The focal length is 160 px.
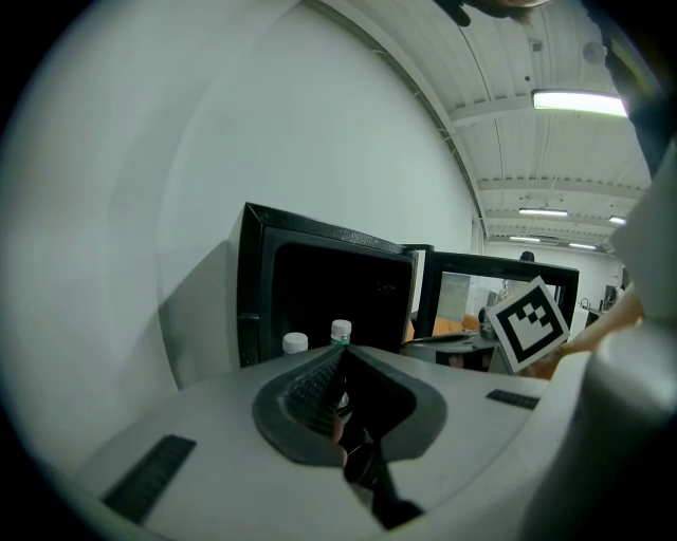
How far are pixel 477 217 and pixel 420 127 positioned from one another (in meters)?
3.590

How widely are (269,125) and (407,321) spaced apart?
29.51 inches

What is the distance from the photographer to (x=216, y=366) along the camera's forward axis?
38.6cm

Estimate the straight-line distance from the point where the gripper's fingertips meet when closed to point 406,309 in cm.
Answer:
30.8

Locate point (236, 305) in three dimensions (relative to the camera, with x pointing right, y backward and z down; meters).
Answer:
(-0.102, -0.137, 0.039)

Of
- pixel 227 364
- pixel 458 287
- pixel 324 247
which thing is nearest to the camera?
pixel 324 247

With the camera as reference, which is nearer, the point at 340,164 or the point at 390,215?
the point at 340,164

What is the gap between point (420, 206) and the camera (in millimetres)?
1119

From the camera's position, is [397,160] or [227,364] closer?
[227,364]

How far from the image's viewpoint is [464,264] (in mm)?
297

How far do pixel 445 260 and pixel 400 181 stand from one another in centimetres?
81.6

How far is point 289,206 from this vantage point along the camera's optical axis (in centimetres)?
51.1

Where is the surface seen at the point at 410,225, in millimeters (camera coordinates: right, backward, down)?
(475, -1037, -282)

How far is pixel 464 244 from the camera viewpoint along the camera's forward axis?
233.2 cm

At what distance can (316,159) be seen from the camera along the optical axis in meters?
0.550

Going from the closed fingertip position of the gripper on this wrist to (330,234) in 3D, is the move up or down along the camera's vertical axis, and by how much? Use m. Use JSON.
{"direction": "up", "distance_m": 0.095}

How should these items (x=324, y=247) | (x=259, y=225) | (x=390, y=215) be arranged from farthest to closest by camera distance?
(x=390, y=215) → (x=324, y=247) → (x=259, y=225)

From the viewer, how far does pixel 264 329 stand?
0.155m

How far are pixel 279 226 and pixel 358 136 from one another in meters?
0.801

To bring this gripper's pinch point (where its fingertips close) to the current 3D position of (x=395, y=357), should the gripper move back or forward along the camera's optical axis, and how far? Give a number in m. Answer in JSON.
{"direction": "back", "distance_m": 0.023}

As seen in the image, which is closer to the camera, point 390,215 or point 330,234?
point 330,234

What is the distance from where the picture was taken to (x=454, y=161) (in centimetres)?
183.5

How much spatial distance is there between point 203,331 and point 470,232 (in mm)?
3804

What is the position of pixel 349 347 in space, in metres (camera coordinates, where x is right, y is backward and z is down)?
(0.005, -0.103, 0.056)

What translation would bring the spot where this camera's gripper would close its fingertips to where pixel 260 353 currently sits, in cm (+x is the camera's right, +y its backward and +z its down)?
(-9.7, -4.2, 4.2)

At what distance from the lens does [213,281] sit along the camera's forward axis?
384 mm

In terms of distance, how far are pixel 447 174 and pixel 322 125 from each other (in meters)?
1.823
